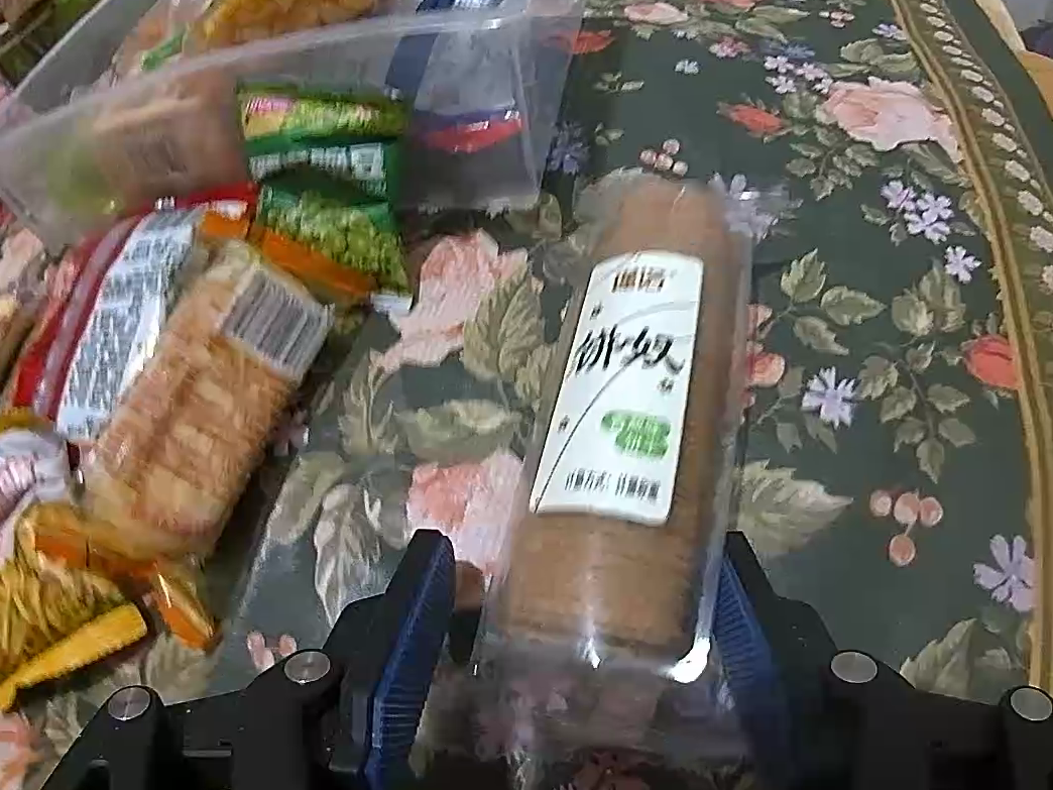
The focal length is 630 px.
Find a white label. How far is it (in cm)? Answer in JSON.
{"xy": [612, 445], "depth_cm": 10.5}
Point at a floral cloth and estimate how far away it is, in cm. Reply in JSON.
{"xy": [954, 477], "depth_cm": 12.8}
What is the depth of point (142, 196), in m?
0.190
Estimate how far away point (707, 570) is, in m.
0.099
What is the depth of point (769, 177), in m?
0.188
